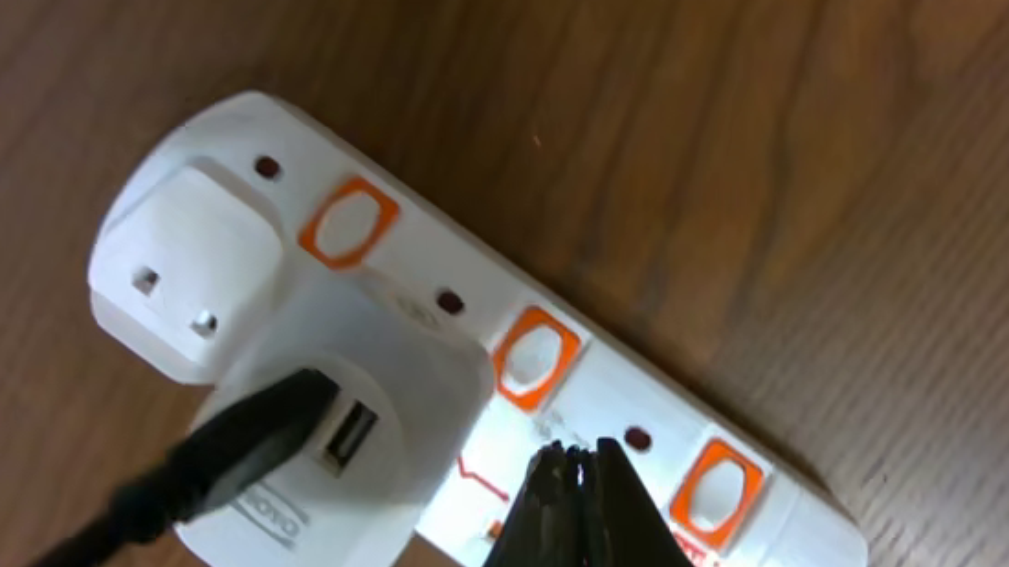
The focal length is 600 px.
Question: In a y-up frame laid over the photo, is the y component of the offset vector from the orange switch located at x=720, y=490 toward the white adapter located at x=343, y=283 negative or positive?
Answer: Positive

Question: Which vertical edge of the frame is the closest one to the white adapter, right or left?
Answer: Left

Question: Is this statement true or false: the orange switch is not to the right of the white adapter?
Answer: False

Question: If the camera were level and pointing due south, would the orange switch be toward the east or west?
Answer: West

